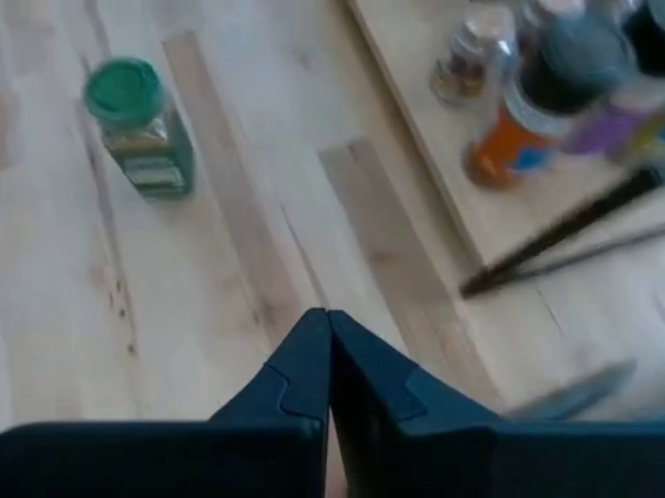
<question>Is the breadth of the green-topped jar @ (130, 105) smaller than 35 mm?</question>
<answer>no</answer>
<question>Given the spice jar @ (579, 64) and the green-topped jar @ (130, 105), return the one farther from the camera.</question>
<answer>green-topped jar</answer>
